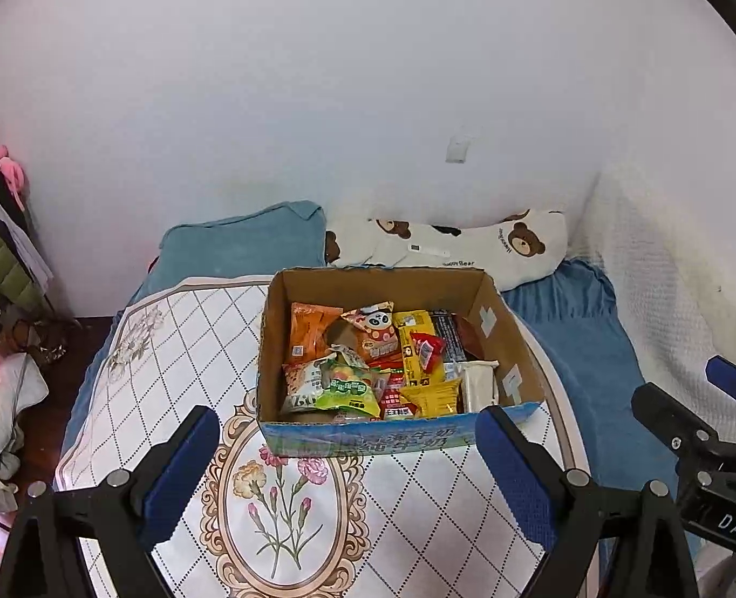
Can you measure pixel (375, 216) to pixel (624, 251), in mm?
1086

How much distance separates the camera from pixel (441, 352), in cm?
47.7

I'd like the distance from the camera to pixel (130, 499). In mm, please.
54

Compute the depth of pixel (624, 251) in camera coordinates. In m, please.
1.067

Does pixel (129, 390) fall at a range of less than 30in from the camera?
yep

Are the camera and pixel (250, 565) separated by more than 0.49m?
nope

